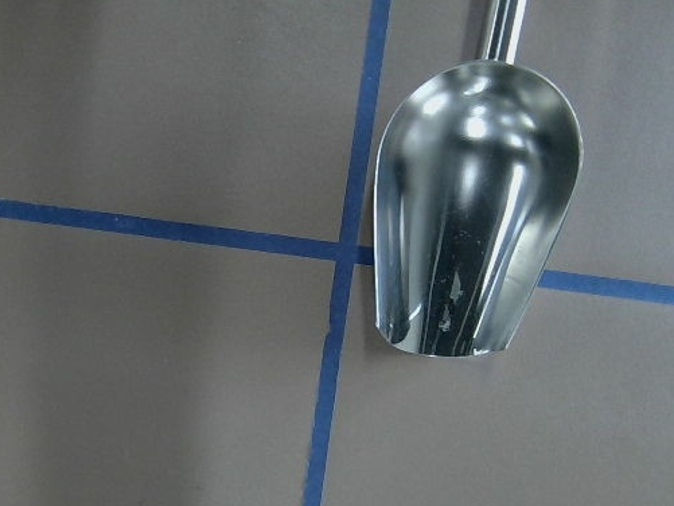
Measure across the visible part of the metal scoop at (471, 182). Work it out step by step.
Actual span ≈ 16.5 cm
Edges: (417, 353), (520, 28)
Span in pixels = √((520 − 417)² + (353 − 28)²) = 341 px
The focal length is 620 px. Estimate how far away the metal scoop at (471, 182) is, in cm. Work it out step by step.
Distance = focal length × actual span ÷ span in pixels = 620 × 16.5 ÷ 341 = 30.0 cm
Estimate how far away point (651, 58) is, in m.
0.335
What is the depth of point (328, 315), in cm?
34.1
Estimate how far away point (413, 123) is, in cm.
30.3
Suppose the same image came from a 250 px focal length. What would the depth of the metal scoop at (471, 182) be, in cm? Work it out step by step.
Distance = focal length × actual span ÷ span in pixels = 250 × 16.5 ÷ 341 = 12.1 cm
